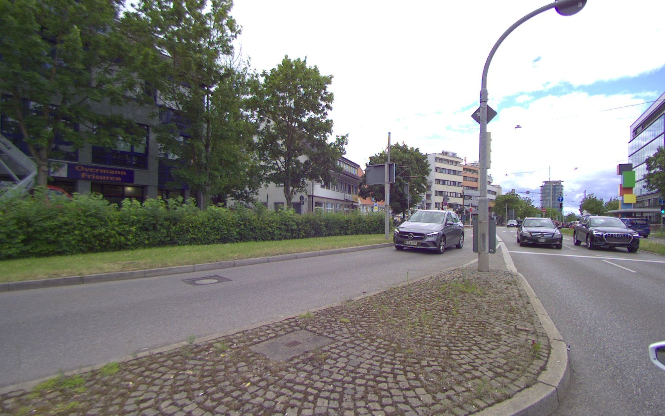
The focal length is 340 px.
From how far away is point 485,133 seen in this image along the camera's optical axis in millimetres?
8065

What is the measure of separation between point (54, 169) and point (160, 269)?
1552 cm

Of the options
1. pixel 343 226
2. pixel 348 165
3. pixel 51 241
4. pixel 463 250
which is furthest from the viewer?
pixel 348 165

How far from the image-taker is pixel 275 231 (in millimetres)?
16486

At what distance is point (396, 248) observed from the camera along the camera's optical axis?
487 inches

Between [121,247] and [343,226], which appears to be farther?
[343,226]

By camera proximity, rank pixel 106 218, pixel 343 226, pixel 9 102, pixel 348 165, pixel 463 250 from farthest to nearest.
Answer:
1. pixel 348 165
2. pixel 343 226
3. pixel 9 102
4. pixel 463 250
5. pixel 106 218

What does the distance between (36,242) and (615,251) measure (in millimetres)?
20628

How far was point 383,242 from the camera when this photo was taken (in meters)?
13.8

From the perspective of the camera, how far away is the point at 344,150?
2960 cm

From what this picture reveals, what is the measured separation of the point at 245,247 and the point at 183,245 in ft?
8.40

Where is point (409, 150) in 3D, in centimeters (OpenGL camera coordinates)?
(1016, 782, -4666)

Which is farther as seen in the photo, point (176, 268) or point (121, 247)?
point (121, 247)

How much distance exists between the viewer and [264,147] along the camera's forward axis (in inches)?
1179

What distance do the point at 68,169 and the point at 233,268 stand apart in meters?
16.2

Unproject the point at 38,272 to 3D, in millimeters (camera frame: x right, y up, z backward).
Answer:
(-5371, -1083, -6179)

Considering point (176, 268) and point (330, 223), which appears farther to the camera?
point (330, 223)

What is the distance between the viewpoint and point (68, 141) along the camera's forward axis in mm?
15099

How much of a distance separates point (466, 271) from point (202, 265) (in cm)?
595

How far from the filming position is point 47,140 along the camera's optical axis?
15041 millimetres

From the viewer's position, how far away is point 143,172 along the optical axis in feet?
71.0

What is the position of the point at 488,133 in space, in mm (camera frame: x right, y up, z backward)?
(3698, 1787, -8223)

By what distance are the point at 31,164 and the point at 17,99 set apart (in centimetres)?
295
